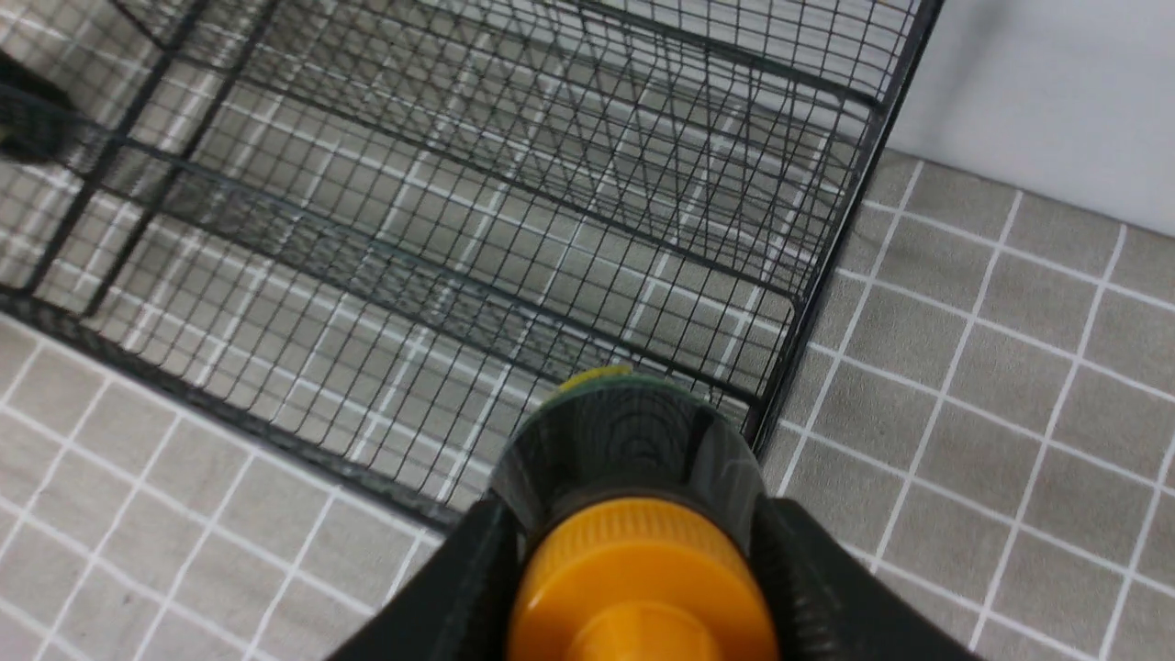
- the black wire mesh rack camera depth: 420 millimetres
